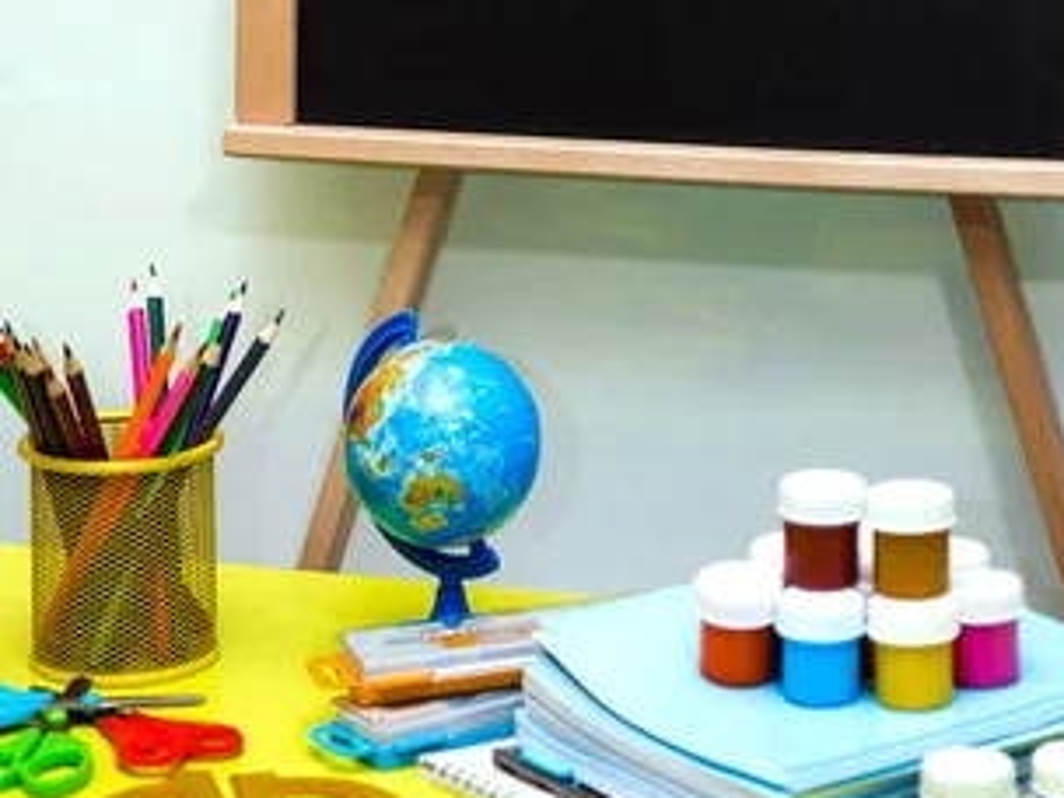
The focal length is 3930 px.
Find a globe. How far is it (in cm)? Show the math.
Location: (442, 446)
Edges: (435, 572), (449, 344)
Span in pixels = sqrt((449 - 435)**2 + (572 - 344)**2) = 228 px
True span ~ 8.9 cm
Distance = focal length * true span / span in pixels = 3930 * 8.9 / 228 = 153.4 cm
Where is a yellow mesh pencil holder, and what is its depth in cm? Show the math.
Location: (124, 565)
Edges: (120, 687), (127, 418)
Span in pixels = sqrt((127 - 120)**2 + (687 - 418)**2) = 269 px
True span ~ 10.9 cm
Distance = focal length * true span / span in pixels = 3930 * 10.9 / 269 = 159.2 cm
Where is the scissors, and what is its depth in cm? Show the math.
Location: (148, 729)
Edges: (57, 705), (239, 754)
Span in pixels = sqrt((239 - 57)**2 + (754 - 705)**2) = 188 px
True span ~ 7.1 cm
Distance = focal length * true span / span in pixels = 3930 * 7.1 / 188 = 148.4 cm
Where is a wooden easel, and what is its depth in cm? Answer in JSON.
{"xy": [985, 239], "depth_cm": 190.6}
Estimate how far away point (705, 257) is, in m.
2.013
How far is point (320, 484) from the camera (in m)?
2.063
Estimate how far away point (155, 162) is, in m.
2.084
